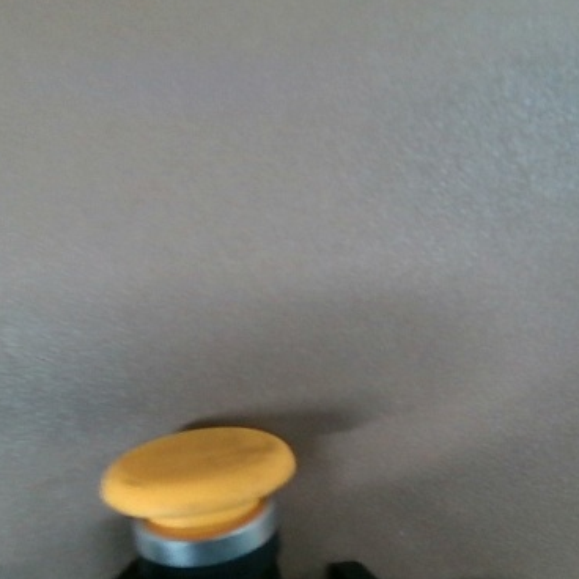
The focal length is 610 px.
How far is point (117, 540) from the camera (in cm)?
15.0
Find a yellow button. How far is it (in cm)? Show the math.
Position in the image: (199, 482)
Opposite edges: (103, 483), (285, 483)
Span in pixels = 285 − 103 = 182 px
True span ≈ 3.7 cm
Depth = focal length × true span ÷ span in pixels = 610 × 3.7 ÷ 182 = 12.4 cm
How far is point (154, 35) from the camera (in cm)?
13.3
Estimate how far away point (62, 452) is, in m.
0.148
